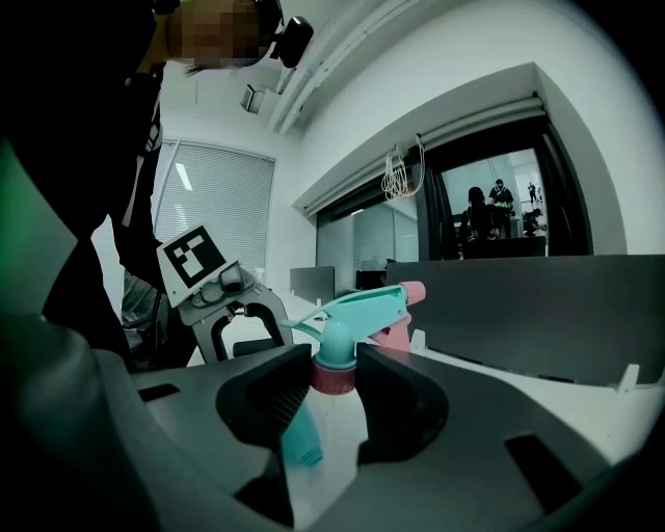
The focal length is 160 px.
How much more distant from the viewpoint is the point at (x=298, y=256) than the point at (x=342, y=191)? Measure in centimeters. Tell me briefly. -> 55 centimetres farther.
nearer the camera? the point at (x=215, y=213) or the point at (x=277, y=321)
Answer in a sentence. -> Pretty sure it's the point at (x=277, y=321).
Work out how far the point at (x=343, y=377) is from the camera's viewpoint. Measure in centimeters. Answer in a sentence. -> That's 9 centimetres.
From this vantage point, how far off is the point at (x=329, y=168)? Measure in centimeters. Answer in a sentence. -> I'd say 108 centimetres.
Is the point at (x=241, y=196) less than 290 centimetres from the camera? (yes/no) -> yes
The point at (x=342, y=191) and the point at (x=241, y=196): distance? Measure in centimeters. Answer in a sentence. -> They're about 108 centimetres apart.
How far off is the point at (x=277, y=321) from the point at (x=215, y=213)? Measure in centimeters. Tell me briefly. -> Somewhere around 171 centimetres.
